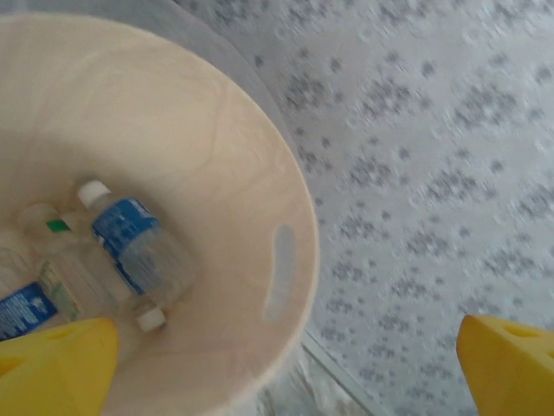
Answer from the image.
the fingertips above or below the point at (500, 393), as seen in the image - Above.
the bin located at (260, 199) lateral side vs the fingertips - Left.
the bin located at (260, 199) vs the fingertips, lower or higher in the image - Higher.
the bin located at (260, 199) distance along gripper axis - 23 centimetres.
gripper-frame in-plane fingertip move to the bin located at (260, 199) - Left 2 centimetres and down 6 centimetres.
